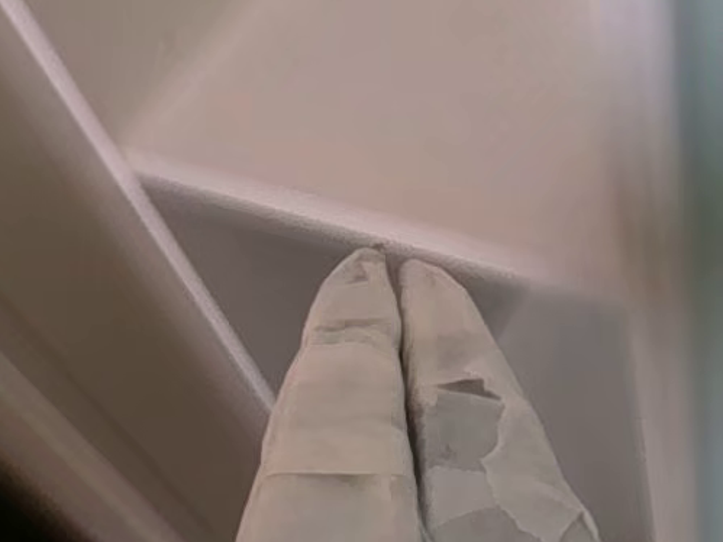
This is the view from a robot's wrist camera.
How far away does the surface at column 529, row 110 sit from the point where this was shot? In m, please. 0.394
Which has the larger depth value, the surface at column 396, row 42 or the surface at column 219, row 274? surface at column 219, row 274
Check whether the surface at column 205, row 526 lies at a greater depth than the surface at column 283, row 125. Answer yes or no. yes
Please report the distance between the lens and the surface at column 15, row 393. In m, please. 0.484
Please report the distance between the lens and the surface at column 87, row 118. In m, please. 0.476
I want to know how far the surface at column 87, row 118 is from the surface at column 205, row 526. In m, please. 0.311
